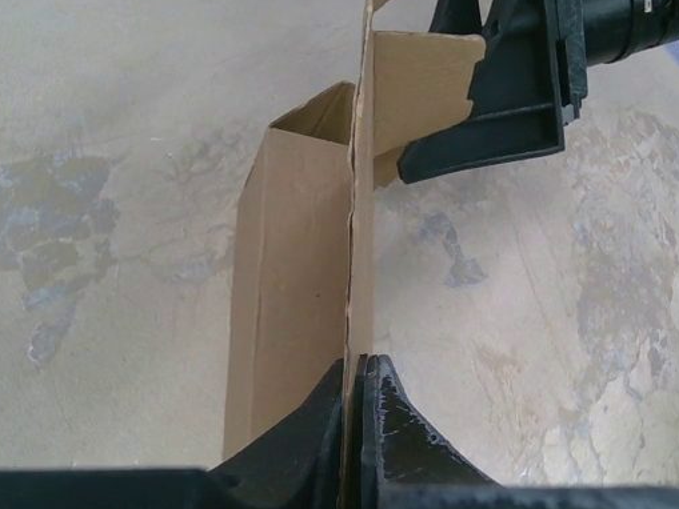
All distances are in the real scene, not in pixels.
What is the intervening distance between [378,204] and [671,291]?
256 mm

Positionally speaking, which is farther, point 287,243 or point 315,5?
point 315,5

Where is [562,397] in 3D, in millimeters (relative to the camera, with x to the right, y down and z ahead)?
(152, 98, 377)

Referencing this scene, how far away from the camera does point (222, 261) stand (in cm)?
33.8

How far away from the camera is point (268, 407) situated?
234 mm

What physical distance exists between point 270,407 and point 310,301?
4.7 cm

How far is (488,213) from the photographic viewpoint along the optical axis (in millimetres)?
407

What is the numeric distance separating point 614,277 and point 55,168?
1.259ft

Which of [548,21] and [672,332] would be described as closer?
[548,21]

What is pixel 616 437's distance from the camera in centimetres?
38.0

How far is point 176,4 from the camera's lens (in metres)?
0.385

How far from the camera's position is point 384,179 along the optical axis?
0.324 meters

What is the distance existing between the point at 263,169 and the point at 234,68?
0.472ft

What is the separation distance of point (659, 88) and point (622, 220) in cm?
16.5

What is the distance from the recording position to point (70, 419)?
0.949 ft

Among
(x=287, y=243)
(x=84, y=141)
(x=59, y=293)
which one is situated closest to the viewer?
(x=287, y=243)

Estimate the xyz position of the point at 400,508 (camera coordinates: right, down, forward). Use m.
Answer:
(0.004, 0.015, 0.033)

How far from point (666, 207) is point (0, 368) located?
0.487m

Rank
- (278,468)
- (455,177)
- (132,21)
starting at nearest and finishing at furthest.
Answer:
(278,468)
(132,21)
(455,177)

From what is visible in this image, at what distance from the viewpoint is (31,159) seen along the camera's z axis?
1.066ft

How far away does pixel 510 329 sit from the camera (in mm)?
381

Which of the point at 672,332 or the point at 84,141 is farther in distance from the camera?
the point at 672,332

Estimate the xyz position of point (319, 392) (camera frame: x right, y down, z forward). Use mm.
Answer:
(-4, 29, 121)
